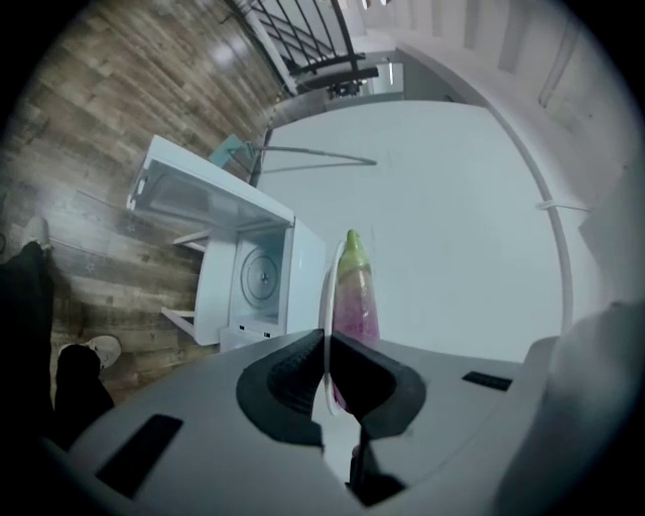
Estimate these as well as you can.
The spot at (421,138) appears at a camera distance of 68.3 cm.
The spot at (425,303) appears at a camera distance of 53.9 cm.
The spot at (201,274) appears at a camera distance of 37.3 cm.
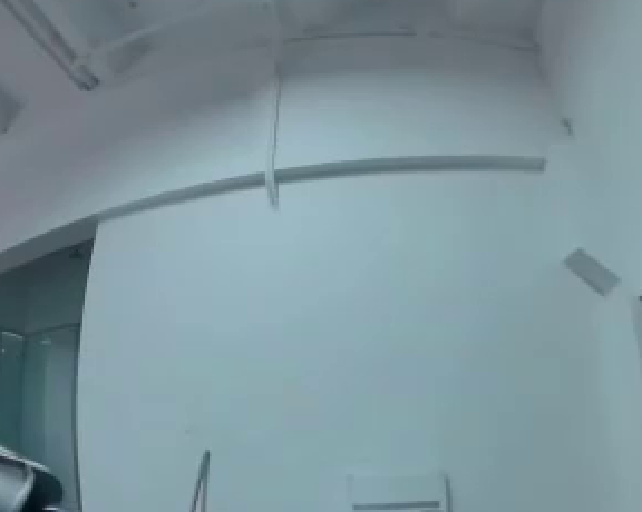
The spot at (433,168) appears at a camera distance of 145.6 cm.
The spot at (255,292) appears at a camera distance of 135.9 cm.
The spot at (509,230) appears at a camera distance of 126.7 cm.
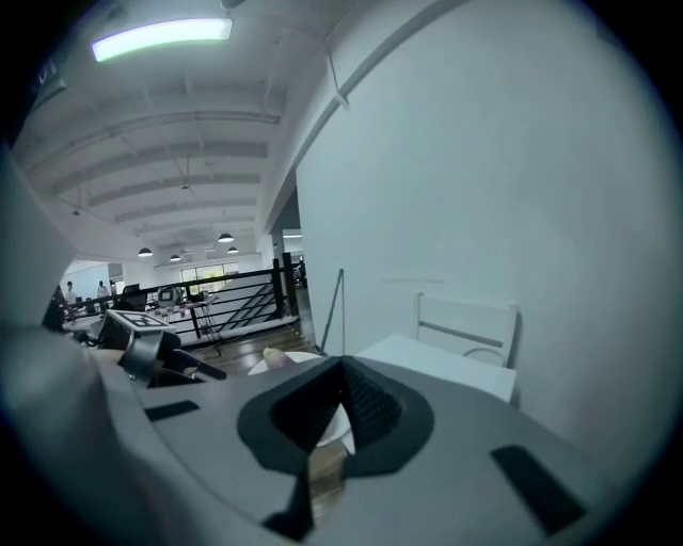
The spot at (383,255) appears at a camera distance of 71.9 cm.
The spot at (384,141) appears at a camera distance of 58.5 cm.
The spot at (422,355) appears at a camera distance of 44.3 cm.
